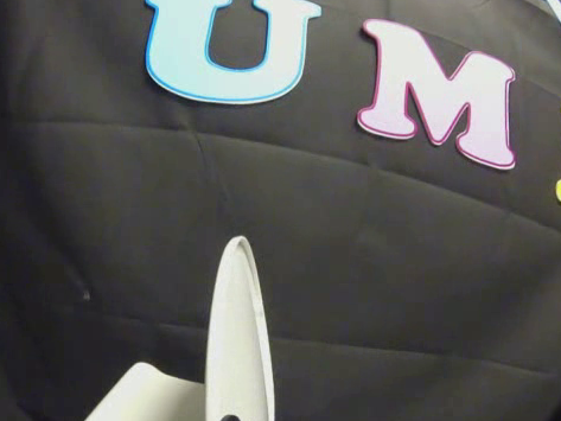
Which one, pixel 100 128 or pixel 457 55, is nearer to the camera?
pixel 100 128

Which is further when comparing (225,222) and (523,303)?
(523,303)

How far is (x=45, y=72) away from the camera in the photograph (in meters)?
0.63

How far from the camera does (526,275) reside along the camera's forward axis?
778 millimetres

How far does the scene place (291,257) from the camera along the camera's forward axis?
71.2 cm

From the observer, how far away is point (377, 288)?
2.410 feet

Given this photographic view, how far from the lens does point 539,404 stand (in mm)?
804

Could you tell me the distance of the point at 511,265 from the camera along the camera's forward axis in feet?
2.53

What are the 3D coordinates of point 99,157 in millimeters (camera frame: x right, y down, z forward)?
(-321, -128, 656)

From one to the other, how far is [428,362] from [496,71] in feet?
2.56

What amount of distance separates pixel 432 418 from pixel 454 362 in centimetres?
17.5

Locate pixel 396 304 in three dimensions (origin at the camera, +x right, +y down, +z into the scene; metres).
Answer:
(0.238, 0.203, 0.740)

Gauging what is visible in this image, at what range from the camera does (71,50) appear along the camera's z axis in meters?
0.64

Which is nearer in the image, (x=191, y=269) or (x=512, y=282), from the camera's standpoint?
(x=191, y=269)

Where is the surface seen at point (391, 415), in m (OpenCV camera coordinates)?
(0.276, 0.514, 0.748)

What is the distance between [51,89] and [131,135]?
211 mm

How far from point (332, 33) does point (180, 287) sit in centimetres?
65.7

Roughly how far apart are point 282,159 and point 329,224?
16.0cm

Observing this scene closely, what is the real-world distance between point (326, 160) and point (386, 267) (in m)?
0.26

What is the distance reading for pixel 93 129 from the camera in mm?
654

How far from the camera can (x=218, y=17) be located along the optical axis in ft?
2.27
